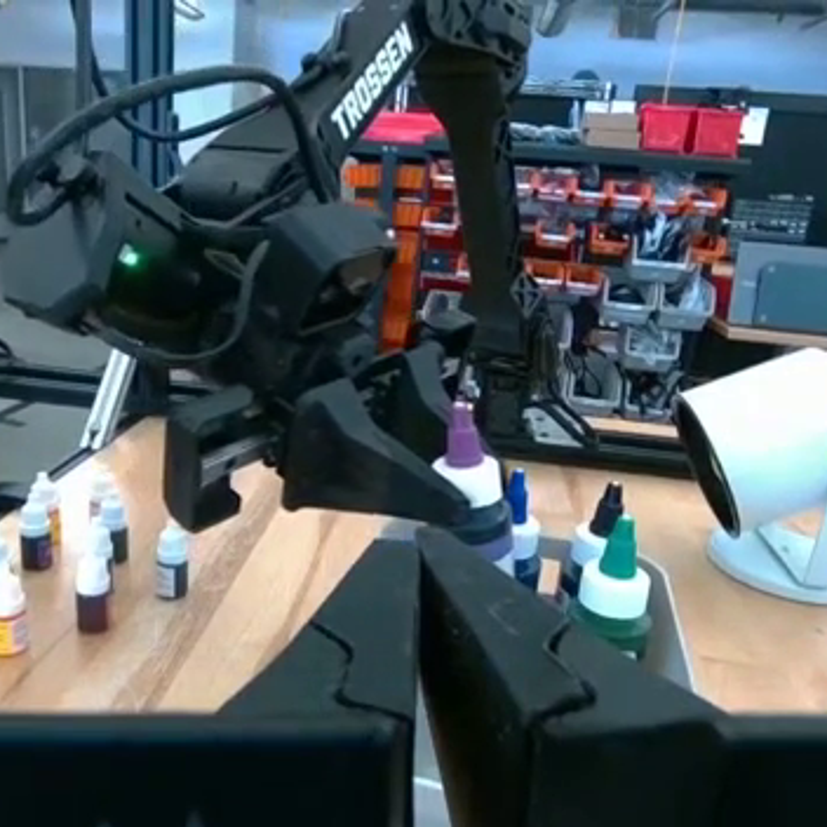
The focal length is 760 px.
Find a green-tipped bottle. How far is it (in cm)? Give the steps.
Position in the image: (609, 609)
Edges: (581, 587), (649, 587)
Size in pixels = 649 − 581 = 68 px
Physical size ≈ 2.7 cm
Distance from the camera = focal length × physical size / size in pixels = 760 × 2.7 / 68 = 30.2 cm
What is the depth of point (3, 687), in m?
0.372
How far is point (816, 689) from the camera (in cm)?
41.6
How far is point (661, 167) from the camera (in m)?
2.083
